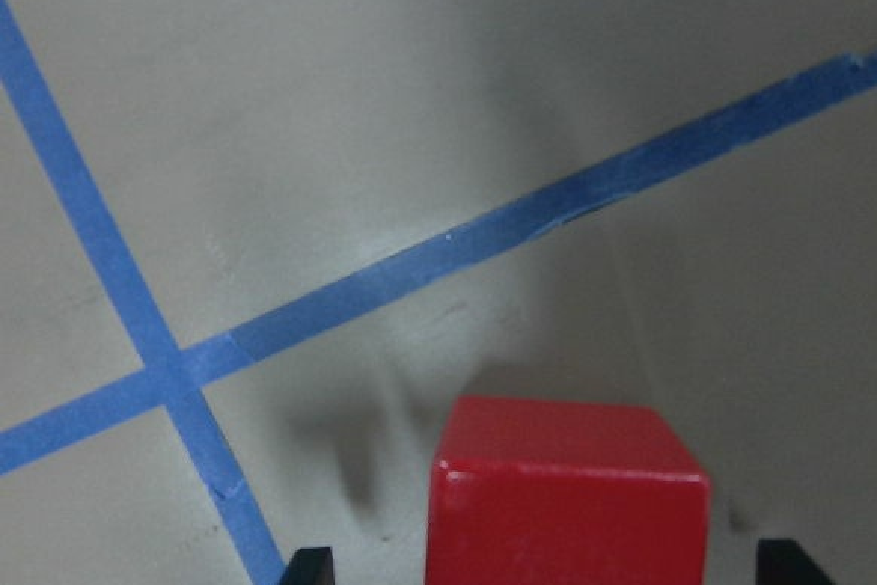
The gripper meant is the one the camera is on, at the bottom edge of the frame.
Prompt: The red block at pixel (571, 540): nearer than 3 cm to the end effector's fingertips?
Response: No.

